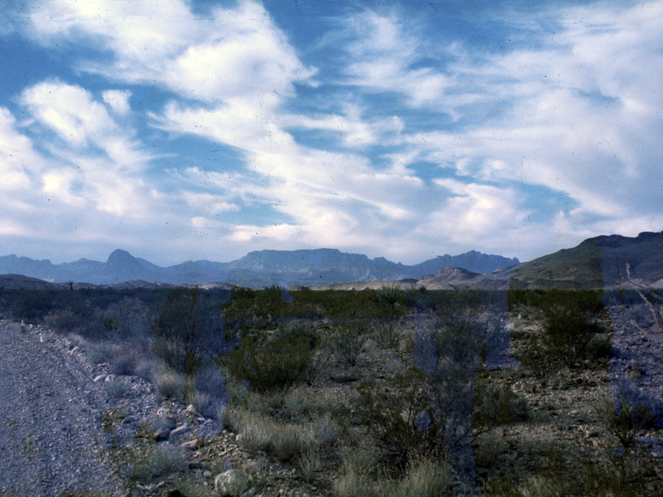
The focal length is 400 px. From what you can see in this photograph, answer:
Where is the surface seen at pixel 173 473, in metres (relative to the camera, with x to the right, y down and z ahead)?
(-2.05, 2.93, 5.14)

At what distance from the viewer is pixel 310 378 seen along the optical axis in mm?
10117

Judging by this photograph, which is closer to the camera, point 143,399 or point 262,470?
point 262,470

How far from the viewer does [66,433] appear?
6.17 m

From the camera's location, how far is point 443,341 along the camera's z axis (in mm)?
11117

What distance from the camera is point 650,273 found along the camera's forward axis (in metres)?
11.4

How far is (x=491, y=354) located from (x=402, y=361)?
2487 mm

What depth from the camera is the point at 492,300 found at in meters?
18.1

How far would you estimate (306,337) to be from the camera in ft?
40.9

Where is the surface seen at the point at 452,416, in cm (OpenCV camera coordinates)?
(170, 238, 570)

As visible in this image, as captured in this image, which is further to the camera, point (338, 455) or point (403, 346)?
point (403, 346)

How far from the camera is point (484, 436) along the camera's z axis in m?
6.19

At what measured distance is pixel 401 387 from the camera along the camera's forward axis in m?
6.04

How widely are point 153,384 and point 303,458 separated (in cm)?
526

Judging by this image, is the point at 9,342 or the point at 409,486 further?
the point at 9,342

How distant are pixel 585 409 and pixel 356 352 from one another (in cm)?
646

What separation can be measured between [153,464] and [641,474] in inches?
216

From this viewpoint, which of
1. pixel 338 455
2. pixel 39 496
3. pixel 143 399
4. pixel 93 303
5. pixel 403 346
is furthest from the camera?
pixel 93 303

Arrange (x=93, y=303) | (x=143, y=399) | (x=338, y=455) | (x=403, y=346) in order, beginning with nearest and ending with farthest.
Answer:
(x=338, y=455), (x=143, y=399), (x=403, y=346), (x=93, y=303)

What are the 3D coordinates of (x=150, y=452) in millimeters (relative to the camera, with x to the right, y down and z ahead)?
(-2585, 2922, 5652)

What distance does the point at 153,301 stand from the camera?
89.2ft

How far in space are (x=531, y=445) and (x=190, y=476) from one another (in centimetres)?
484

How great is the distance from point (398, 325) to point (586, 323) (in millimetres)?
7902
